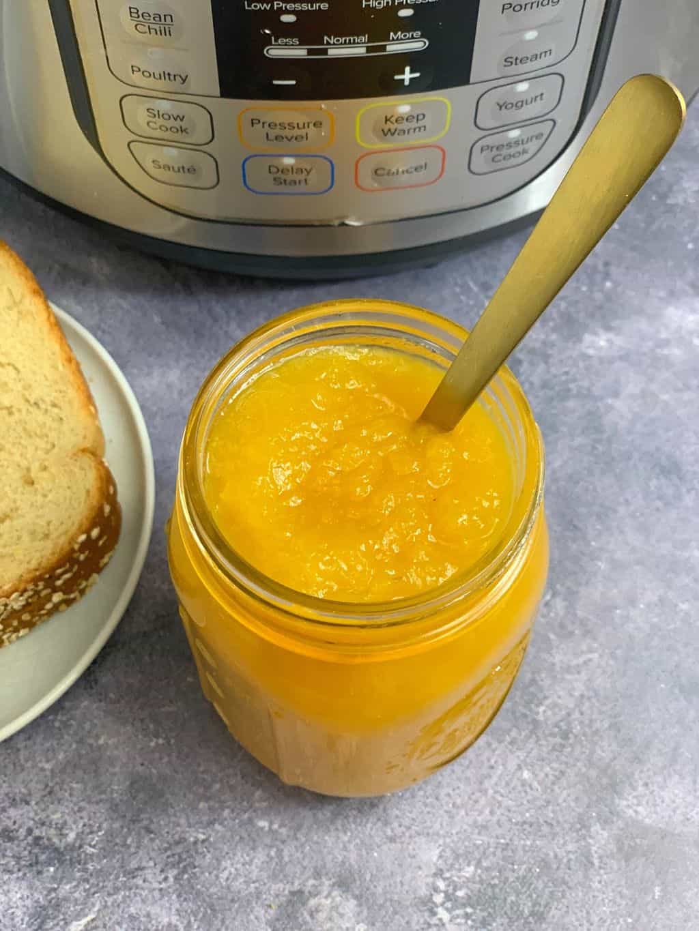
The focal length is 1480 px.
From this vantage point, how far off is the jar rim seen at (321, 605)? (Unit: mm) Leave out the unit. 285
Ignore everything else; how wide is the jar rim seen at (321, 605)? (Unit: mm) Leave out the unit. 69
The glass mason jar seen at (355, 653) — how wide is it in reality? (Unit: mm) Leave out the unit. 76
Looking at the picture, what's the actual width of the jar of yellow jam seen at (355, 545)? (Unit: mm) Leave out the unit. 80
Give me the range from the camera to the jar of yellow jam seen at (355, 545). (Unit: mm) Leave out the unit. 304
